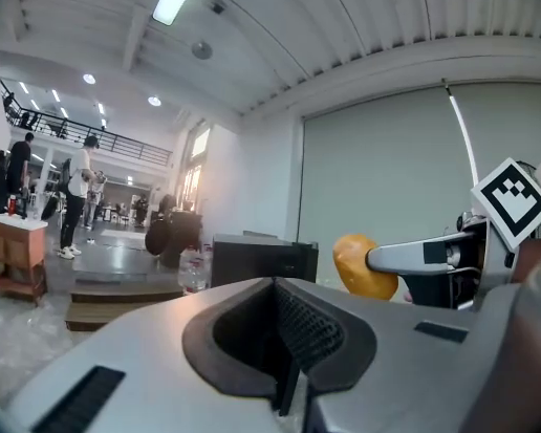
The estimated depth of the surface at (171, 239) from the camera is 2.3 m.
The estimated depth of the surface at (219, 117) from the camera is 2.4 m.
Along the camera's viewing axis, the surface at (375, 147) is 1.5 m out.
The estimated depth of the surface at (196, 225) from the camera is 2.6 m.
The distance from the camera to the surface at (260, 164) comes out to 2.3 m.
The direct distance between the surface at (366, 114) and the surface at (338, 171) works out to 0.8 m.
distance from the surface at (375, 147) to the surface at (171, 239) is roughly 3.1 m
